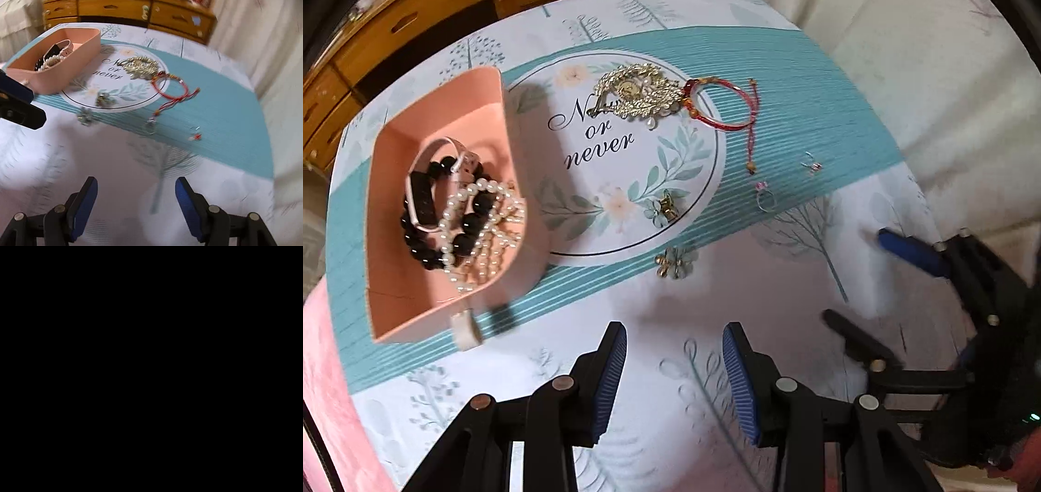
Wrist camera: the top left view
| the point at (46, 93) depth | 19.4 cm |
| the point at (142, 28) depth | 39.8 cm |
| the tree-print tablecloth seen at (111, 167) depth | 15.7 cm |
